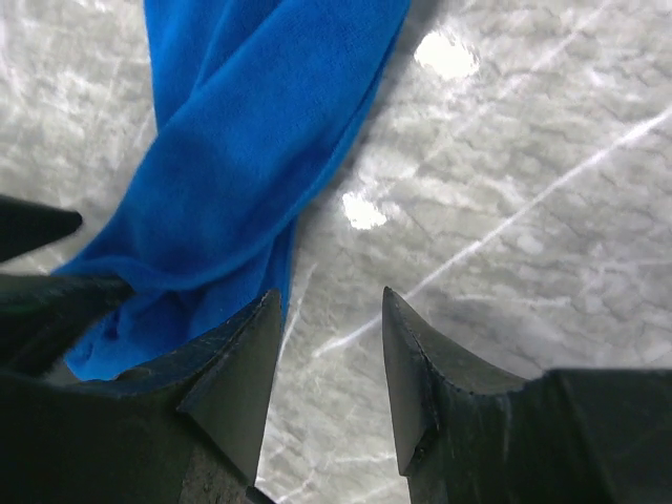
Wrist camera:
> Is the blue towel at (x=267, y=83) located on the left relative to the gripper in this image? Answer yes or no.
Yes.
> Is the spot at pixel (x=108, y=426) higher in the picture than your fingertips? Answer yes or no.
No.
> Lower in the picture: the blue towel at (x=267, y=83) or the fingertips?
In the picture, the fingertips appear lower than the blue towel at (x=267, y=83).
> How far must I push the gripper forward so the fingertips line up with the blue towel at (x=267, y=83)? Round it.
The blue towel at (x=267, y=83) is 3 in ahead.
